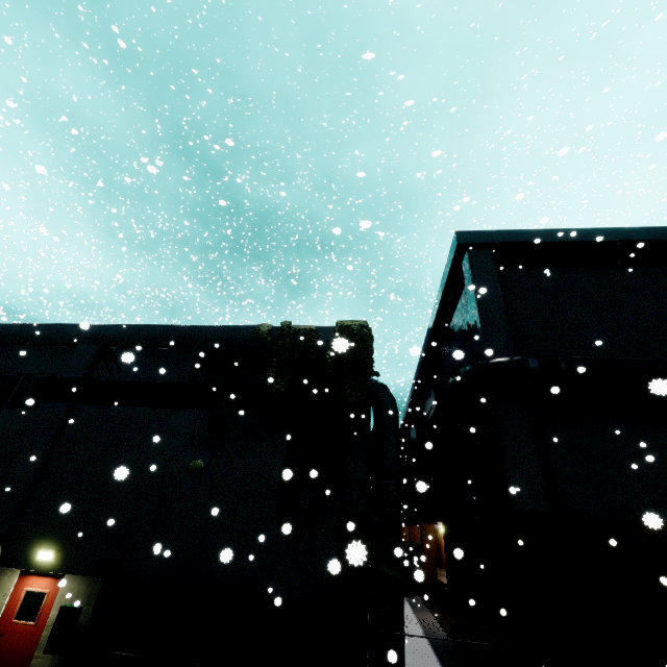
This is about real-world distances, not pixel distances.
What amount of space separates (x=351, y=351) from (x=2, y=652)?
12900 mm

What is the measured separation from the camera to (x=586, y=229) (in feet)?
45.5

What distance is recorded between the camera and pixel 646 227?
536 inches

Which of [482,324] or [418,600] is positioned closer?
[482,324]

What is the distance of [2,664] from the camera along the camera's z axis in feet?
29.2

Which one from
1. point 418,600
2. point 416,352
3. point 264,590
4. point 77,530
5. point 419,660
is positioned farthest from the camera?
point 418,600

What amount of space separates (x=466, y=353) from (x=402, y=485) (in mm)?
22772

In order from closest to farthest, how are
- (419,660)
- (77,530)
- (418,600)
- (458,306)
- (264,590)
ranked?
(264,590) → (77,530) → (419,660) → (458,306) → (418,600)

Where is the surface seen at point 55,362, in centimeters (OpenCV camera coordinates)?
(-1137, 117, 1365)

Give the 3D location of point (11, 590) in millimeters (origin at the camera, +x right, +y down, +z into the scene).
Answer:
(-9392, 7505, 9742)

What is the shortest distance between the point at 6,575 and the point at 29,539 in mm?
963

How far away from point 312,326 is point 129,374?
24.1 ft

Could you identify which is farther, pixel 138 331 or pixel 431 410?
pixel 431 410

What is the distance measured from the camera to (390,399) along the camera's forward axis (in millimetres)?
12641

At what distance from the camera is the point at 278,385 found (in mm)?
11750

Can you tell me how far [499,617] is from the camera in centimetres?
1154

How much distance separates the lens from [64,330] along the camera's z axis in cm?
1417

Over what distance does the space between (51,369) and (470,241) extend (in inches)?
710

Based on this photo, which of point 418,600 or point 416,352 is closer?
point 416,352

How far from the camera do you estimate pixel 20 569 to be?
996 cm

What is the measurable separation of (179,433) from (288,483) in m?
4.33

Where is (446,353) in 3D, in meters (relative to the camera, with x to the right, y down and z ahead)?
(6.94, 1.25, 20.47)

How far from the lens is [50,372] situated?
44.0ft
